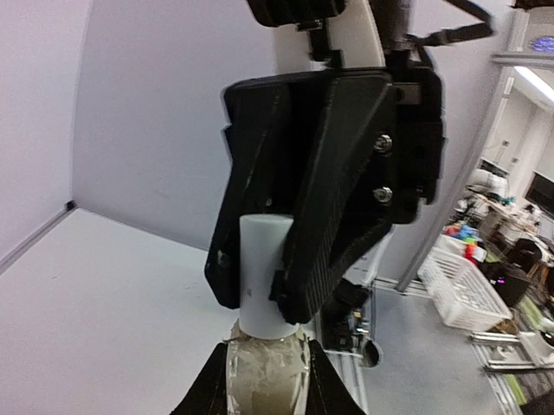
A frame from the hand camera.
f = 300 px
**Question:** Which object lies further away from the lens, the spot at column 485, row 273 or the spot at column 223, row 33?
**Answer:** the spot at column 485, row 273

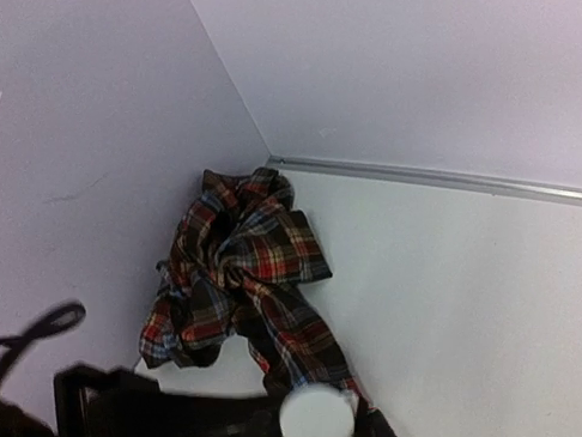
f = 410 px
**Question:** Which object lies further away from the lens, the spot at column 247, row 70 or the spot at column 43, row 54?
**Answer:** the spot at column 247, row 70

